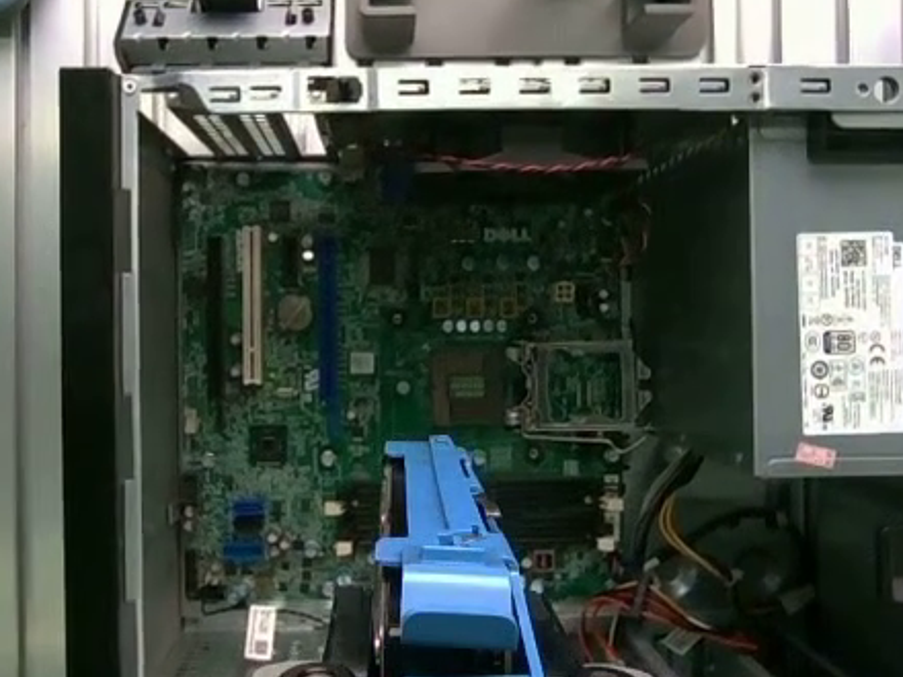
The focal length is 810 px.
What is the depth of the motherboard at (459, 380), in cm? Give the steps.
Real size: about 24.5 cm
Edges: (182, 384), (638, 379)
Size in pixels = sqrt((638 - 182)^2 + (384 - 379)^2) = 456 px
Distance = focal length * real size / size in pixels = 810 * 24.5 / 456 = 43.5 cm
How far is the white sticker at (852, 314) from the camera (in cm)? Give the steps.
Real size: about 7.6 cm
Edges: (850, 234), (857, 433)
Size in pixels = sqrt((857 - 850)^2 + (433 - 234)^2) = 199 px
Distance = focal length * real size / size in pixels = 810 * 7.6 / 199 = 30.9 cm
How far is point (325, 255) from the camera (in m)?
0.44
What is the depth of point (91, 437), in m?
0.29
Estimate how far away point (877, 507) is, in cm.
38.8
